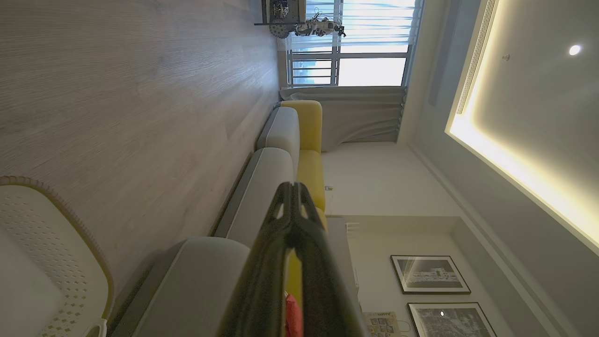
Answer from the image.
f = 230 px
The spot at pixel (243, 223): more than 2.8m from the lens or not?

No.

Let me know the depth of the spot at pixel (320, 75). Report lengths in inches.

146.7in.

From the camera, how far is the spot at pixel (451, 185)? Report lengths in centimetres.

295.7cm.

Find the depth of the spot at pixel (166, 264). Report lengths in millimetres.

633mm.

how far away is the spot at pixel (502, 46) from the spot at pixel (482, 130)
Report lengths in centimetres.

92.7cm.

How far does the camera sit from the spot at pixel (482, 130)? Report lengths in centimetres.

265.6cm.

